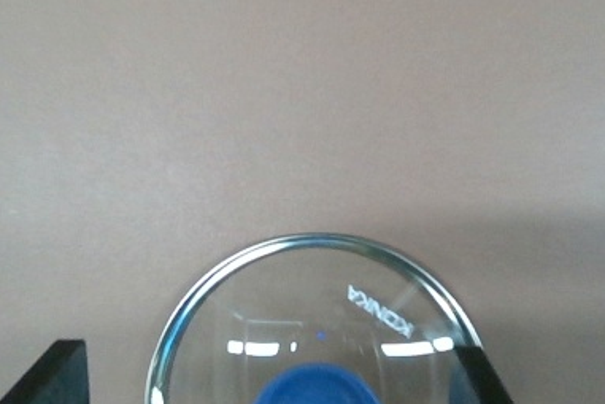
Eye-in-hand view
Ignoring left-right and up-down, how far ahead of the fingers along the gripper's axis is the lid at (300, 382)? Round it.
The forward offset of the lid at (300, 382) from the gripper's fingertips along the gripper's pointing direction is 0.09 m.
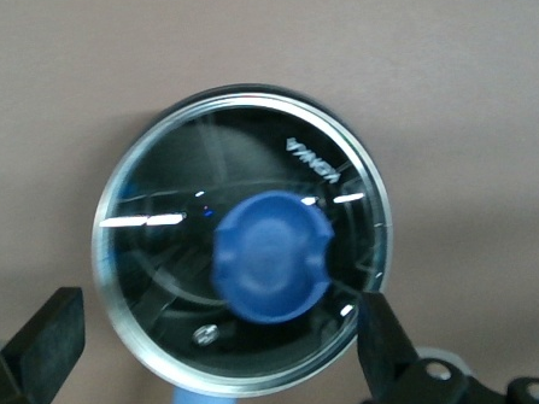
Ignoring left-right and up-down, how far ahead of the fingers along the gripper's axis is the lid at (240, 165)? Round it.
The forward offset of the lid at (240, 165) from the gripper's fingertips along the gripper's pointing direction is 0.10 m.
